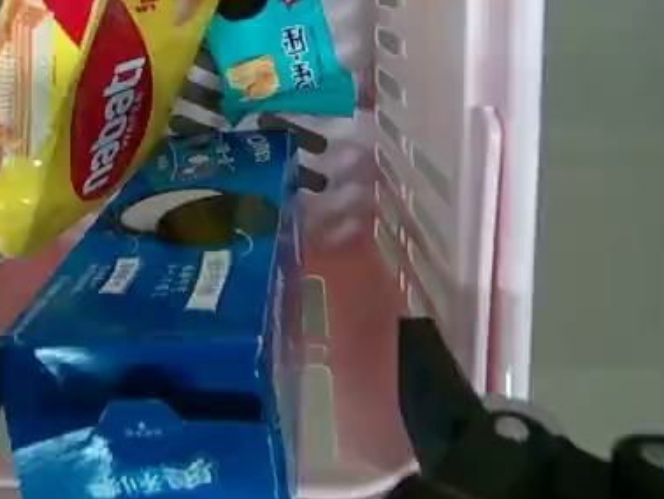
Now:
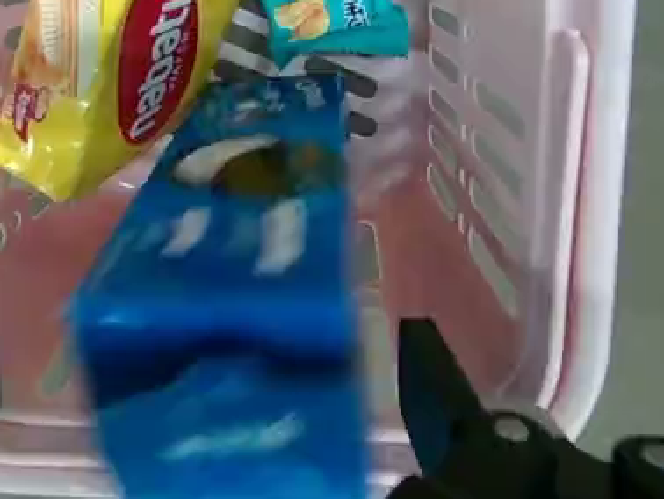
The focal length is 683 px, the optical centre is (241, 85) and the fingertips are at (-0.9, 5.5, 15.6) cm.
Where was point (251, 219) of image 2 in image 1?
[188, 263]
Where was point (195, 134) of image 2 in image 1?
[145, 184]
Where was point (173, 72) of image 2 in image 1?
[126, 131]
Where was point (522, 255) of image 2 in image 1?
[451, 316]
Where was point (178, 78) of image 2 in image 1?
[132, 135]
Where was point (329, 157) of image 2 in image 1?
[270, 208]
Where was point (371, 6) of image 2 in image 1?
[318, 68]
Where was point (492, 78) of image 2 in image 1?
[424, 143]
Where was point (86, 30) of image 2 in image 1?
[39, 93]
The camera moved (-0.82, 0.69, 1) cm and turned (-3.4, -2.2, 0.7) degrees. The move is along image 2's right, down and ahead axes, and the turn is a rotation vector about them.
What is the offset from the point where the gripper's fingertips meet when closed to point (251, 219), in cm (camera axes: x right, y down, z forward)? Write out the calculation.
Match in image 1: (188, 263)
Lens distortion: small
Without the rotation = (188, 263) rotated by (3.4, 2.2, -0.7) degrees = (217, 220)
Parallax in x = 217 - 251 = -34 px
Pixels from centre = 217 - 241 = -24 px
Depth = (focal length * move right - pixels from centre * move ahead) / parallax = (683 * (-0.82) - (-24) * 1) / (-34) = (-560.06 - (-24)) / (-34) = -536.06 / (-34) = 15.8 cm
Right of the camera = (x - centre x) * depth / focal length = (251 - 241) * 15.8 / 683 = 0.2 cm
Down from the camera = (y - centre y) * depth / focal length = (219 - 85) * 15.8 / 683 = 3.1 cm
From the fingertips = (right, down, depth) - fingertips = (0.2, 3.1, 15.8) - (-0.9, 5.5, 15.6) = (1.1, -2.4, 0.2) cm
Would the fingertips close on that exact spot? no
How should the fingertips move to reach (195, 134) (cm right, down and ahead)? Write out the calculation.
Match in image 1: (145, 184)
Lens distortion: small
Without the rotation = (145, 184) rotated by (3.4, 2.2, -0.7) degrees = (173, 144)
Parallax in x = 173 - 195 = -22 px
Pixels from centre = 173 - 241 = -68 px
Depth = (focal length * move right - pixels from centre * move ahead) / parallax = (683 * (-0.82) - (-68) * 1) / (-22) = (-560.06 - (-68)) / (-22) = -492.06 / (-22) = 22.4 cm
Right of the camera = (x - centre x) * depth / focal length = (195 - 241) * 22.4 / 683 = -1.5 cm
Down from the camera = (y - centre y) * depth / focal length = (134 - 85) * 22.4 / 683 = 1.6 cm
From the fingertips = (right, down, depth) - fingertips = (-1.5, 1.6, 22.4) - (-0.9, 5.5, 15.6) = (-0.6, -3.9, 6.8) cm
Would the fingertips close on that exact spot? no
